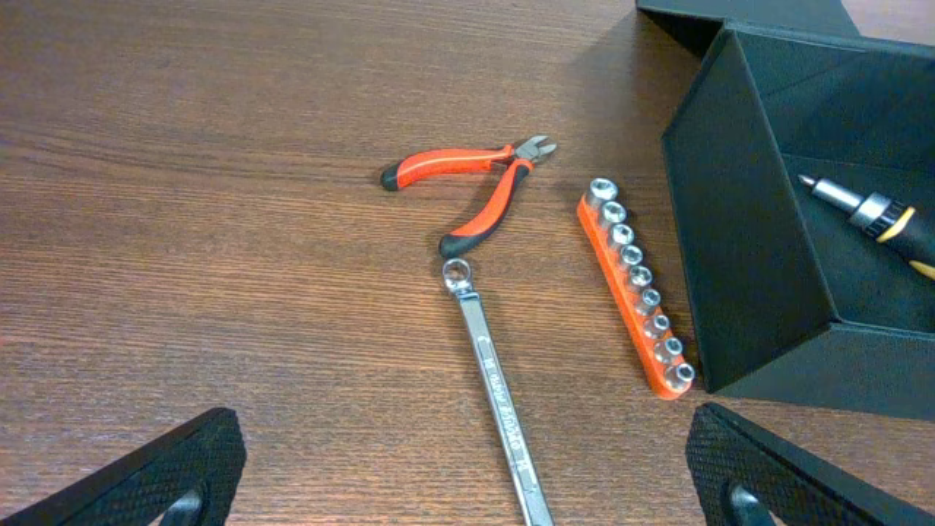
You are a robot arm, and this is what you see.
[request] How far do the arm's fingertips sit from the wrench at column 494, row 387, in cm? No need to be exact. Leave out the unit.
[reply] 12
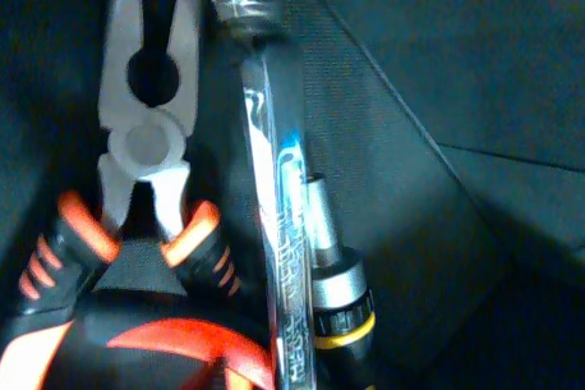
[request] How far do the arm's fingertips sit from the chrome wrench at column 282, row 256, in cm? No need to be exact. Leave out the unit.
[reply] 3
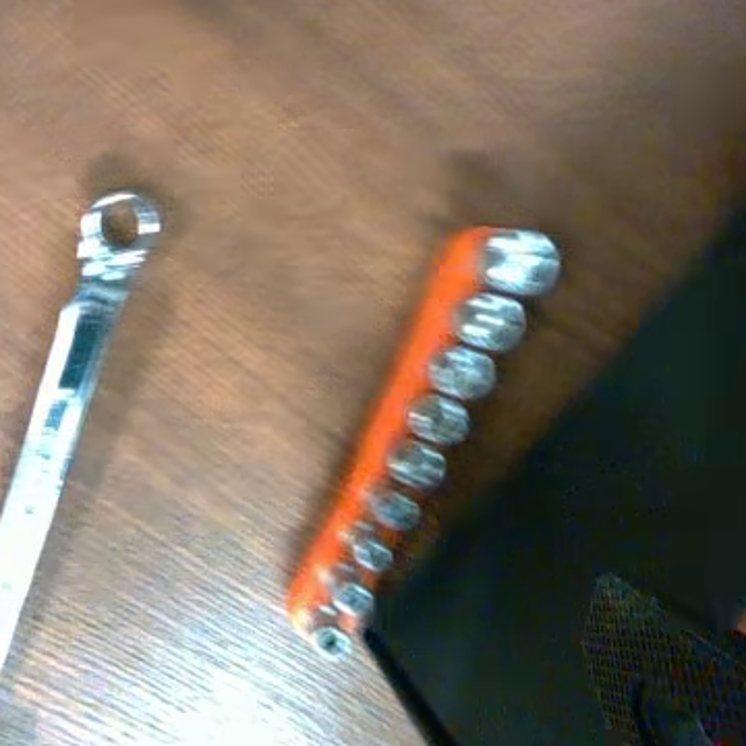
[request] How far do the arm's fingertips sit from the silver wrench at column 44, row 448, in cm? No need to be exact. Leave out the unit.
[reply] 8
